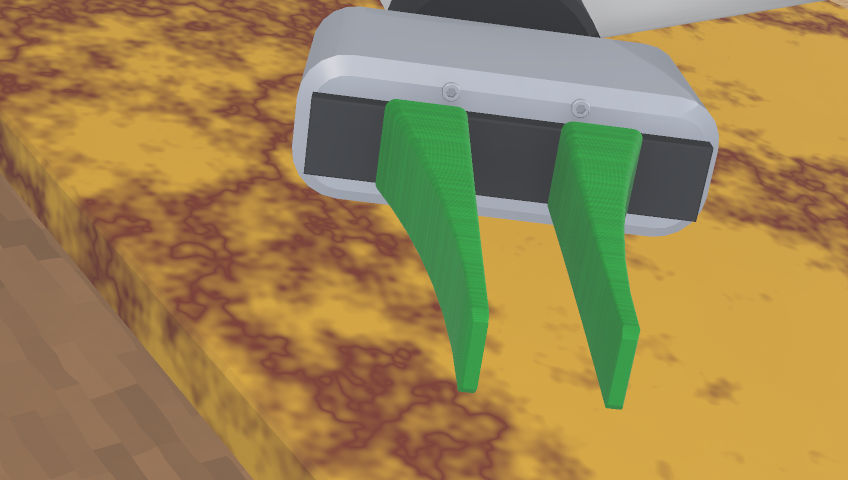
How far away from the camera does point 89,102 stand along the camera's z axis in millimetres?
577

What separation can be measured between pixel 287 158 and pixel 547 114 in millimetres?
258

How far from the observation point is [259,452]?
0.427 metres

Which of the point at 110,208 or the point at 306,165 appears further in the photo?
the point at 110,208

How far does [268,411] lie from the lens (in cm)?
42.2

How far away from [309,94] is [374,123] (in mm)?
19

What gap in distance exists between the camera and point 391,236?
1.754 feet

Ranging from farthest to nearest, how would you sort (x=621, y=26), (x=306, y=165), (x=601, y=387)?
(x=621, y=26) > (x=306, y=165) > (x=601, y=387)

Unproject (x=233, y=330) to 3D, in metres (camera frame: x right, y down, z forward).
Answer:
(-0.068, 0.032, 0.456)

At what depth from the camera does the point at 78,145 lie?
54.2cm

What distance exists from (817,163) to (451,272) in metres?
0.492

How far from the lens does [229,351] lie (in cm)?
44.5

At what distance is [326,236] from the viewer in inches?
20.61

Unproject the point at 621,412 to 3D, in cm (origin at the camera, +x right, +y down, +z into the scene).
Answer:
(7.2, 6.3, 46.5)

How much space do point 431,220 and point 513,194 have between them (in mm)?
58

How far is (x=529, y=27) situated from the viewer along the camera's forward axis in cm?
38.7

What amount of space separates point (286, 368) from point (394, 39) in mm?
143

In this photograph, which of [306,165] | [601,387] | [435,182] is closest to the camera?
[601,387]

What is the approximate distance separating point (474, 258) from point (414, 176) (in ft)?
0.179

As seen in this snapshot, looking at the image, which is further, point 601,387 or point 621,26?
point 621,26

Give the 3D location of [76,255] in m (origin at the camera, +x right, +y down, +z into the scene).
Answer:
(-0.141, 0.006, 0.515)

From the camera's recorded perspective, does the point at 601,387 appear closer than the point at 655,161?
Yes

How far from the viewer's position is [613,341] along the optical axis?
23.6cm
